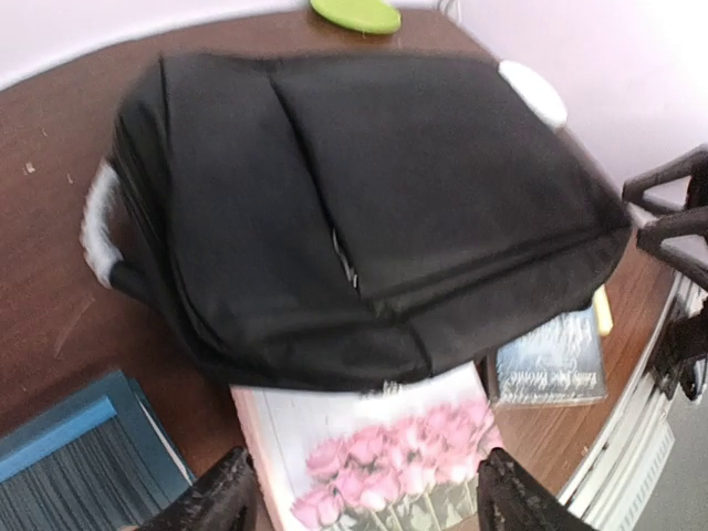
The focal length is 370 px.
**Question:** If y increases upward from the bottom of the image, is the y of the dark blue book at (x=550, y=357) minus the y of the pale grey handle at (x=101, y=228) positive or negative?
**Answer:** Negative

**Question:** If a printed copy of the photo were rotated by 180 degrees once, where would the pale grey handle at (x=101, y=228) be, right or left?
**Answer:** Right

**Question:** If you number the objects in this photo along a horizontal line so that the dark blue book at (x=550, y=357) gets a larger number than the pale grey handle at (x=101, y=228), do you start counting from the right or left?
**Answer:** Left

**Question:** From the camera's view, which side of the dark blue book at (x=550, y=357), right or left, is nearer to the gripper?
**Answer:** Left

